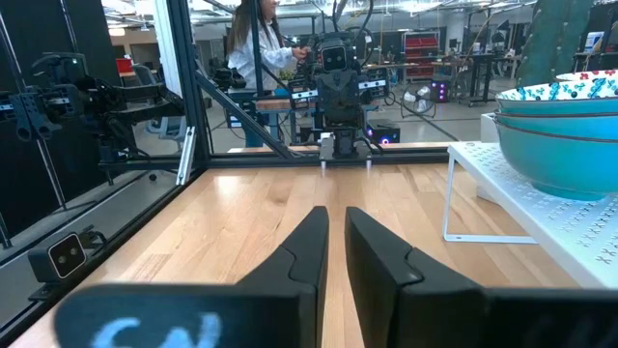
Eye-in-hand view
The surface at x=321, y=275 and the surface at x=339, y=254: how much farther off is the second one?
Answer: 34.4 centimeters
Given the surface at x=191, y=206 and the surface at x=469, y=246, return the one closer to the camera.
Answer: the surface at x=469, y=246
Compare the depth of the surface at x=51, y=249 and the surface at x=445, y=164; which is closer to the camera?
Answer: the surface at x=51, y=249
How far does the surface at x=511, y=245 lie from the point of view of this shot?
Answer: 40.3 centimeters
